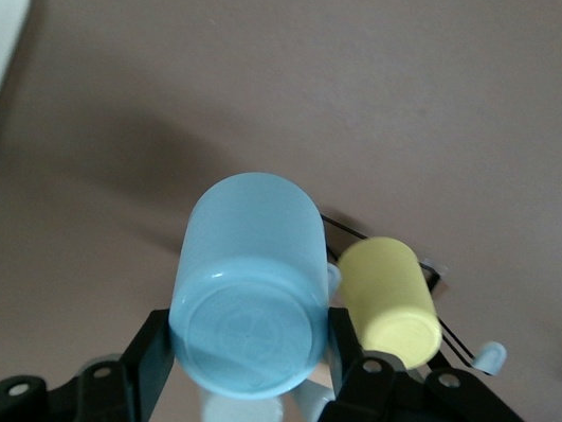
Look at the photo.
Operator: If you stood behind the lens, would the yellow cup located at column 382, row 288 be on your right compared to the light blue cup located at column 248, row 313? Answer in JSON.
Robot: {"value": "yes"}
Operator: Numbering them 1 and 2 from the left in this photo, which gets number 1, the light blue cup located at column 248, row 313 or the yellow cup located at column 382, row 288? Answer in JSON.
Robot: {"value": "the light blue cup"}
